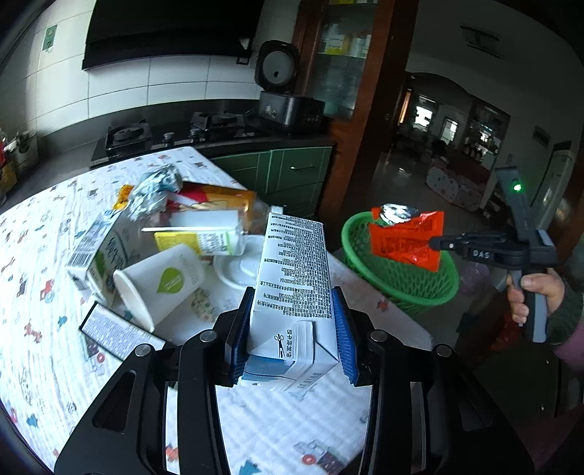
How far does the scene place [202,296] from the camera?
0.236m

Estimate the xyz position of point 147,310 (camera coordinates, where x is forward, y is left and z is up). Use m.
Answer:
(0.153, 0.123, -0.062)

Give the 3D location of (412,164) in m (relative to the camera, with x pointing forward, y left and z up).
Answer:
(4.001, -2.444, 1.461)

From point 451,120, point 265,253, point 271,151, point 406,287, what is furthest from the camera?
point 451,120

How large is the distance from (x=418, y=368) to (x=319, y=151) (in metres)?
1.100

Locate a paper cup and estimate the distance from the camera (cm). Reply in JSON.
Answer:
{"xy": [161, 285], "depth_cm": 17.1}

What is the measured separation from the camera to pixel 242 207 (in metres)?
0.295

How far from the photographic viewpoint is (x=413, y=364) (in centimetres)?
6.7

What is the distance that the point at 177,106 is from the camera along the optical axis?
0.917m

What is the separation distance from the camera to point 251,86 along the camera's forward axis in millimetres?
1121

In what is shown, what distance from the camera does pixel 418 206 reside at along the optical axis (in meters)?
2.550

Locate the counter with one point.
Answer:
(44, 329)

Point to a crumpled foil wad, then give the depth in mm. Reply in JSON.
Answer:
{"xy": [153, 190], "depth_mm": 244}

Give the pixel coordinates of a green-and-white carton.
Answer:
(99,256)

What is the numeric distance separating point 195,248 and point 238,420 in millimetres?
192

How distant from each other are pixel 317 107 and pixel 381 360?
1102 millimetres

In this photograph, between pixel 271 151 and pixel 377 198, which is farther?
pixel 377 198

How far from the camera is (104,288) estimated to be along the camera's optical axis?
6.91 inches

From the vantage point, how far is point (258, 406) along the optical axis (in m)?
0.153

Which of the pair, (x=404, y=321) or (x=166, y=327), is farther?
(x=404, y=321)

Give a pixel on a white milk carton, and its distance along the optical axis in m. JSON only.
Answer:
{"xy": [292, 278], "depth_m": 0.116}

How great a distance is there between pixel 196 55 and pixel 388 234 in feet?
3.981
